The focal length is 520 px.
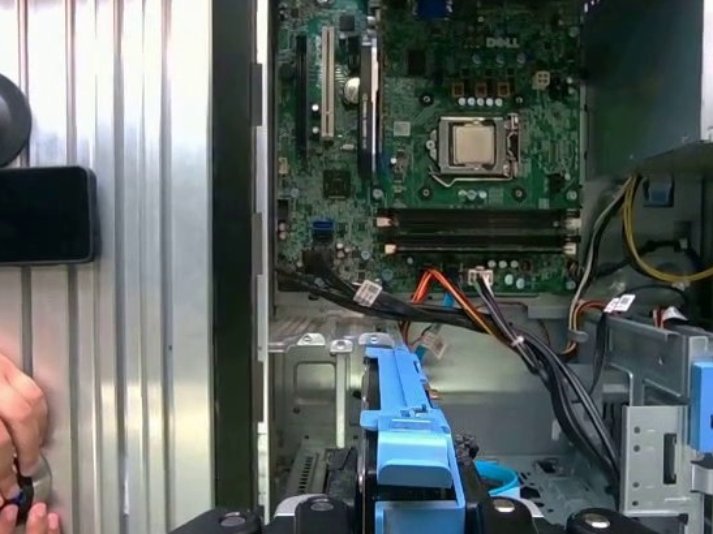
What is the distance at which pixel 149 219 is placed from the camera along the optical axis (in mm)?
436

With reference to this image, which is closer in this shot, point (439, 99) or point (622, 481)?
point (622, 481)

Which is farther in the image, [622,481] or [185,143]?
[185,143]

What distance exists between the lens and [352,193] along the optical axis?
0.413 m

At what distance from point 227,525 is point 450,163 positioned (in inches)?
13.63

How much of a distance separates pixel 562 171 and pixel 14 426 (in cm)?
47.7

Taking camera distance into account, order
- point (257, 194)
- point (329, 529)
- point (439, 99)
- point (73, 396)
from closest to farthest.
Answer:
point (329, 529) < point (257, 194) < point (439, 99) < point (73, 396)

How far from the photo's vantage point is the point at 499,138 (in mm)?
405

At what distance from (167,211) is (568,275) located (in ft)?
1.096

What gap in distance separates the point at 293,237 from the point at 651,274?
0.274 metres

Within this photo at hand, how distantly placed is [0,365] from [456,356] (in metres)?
0.377

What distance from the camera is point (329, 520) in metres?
0.106

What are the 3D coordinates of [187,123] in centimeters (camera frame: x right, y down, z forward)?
(-14.1, -12.0, 43.3)

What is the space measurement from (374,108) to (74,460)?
1.263 ft

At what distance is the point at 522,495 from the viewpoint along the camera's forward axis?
384mm

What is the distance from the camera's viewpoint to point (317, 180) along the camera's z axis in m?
0.413

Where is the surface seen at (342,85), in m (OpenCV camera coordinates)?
(-0.011, -0.143, 0.407)

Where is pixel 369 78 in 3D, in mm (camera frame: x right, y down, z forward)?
(9, -126, 343)

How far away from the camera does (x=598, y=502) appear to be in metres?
0.371

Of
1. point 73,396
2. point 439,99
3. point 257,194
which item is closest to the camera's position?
point 257,194

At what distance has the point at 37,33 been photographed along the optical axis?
433 millimetres

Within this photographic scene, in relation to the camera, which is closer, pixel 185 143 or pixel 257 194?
pixel 257 194

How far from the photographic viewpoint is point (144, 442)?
44.3 cm
